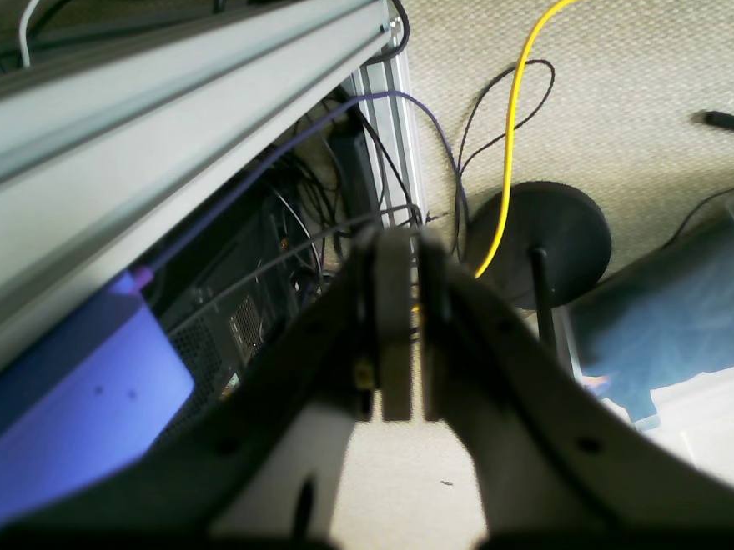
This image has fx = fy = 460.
Along the optical axis, what's the offset from the spot at pixel 8,317 to the spot at pixel 286,12, in centimeters? Number only. 15.1
For this image, determine the depth of the spot at pixel 215,357. [centimeters] Number only. 55.0
I'd like the distance from the camera to the spot at pixel 11,157. [centimeters] Number only. 13.8
